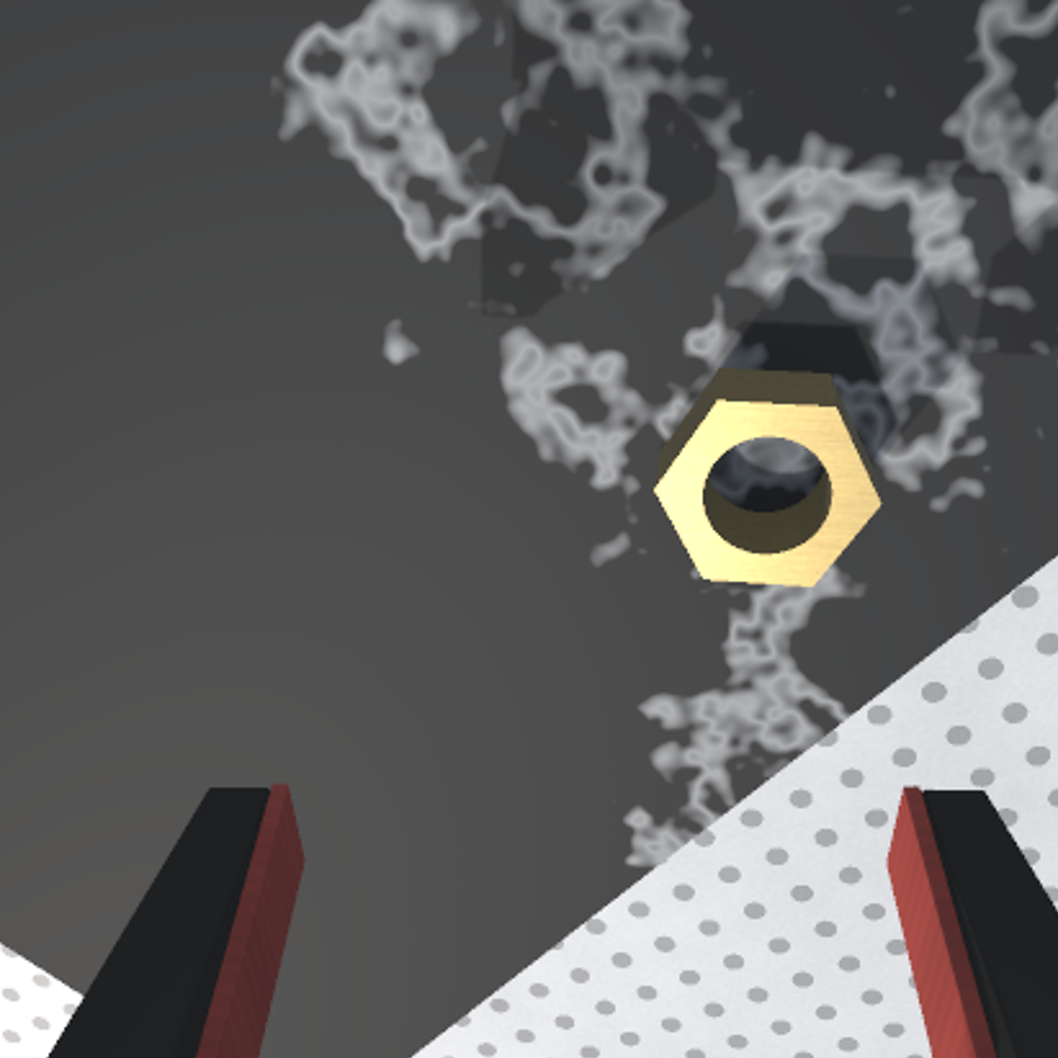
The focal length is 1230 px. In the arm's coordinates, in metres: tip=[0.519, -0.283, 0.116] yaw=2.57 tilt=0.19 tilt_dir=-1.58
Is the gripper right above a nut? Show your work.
Nut: pixel (778, 534)
Spot straight below the gripper: (643, 517)
Gap right in the picture ~ 0.019 m
Gap up in the picture ~ 0.002 m
Picture right, in the arm's axes = (cos(yaw), sin(yaw)) = (cos(2.57), sin(2.57)) = (-0.841, 0.541)
Picture up, in the arm's axes = (-sin(yaw), cos(yaw)) = (-0.541, -0.841)
Move = gap right * picture right + gap up * picture up = 0.019 * (-0.841, 0.541) + 0.002 * (-0.541, -0.841) = (-0.017, 0.009) m
New position = tip + move = (0.519, -0.283) + (-0.017, 0.009) = (0.502, -0.274) m
Length of the move = sqrt((-0.017)**2 + 0.009**2) = 0.019 m
Lined up (within 0.02 m)? 0.019 < 0.02, so yes
